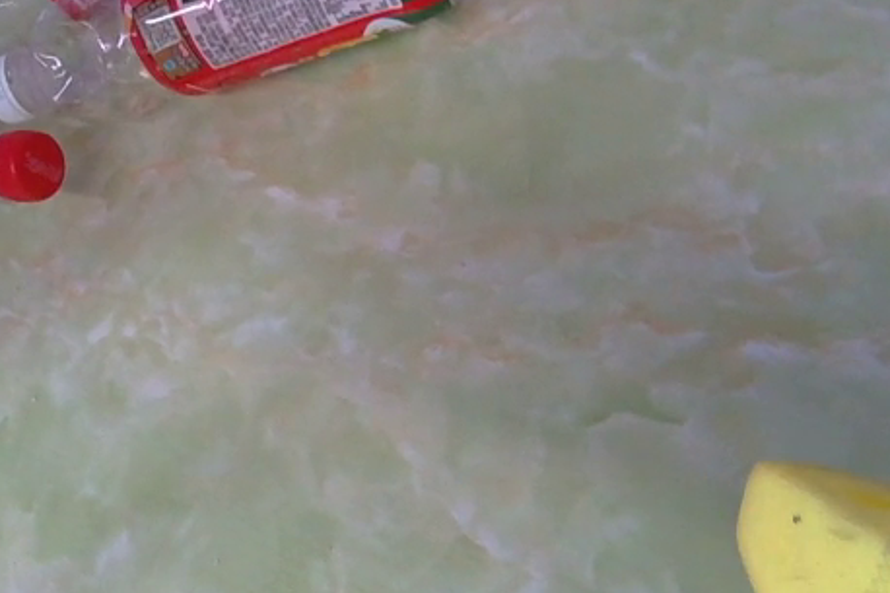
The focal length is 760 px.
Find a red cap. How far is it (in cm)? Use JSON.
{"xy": [24, 162], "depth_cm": 30.7}
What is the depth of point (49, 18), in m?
0.34
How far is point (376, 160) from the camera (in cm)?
29.3
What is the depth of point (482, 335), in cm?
25.1
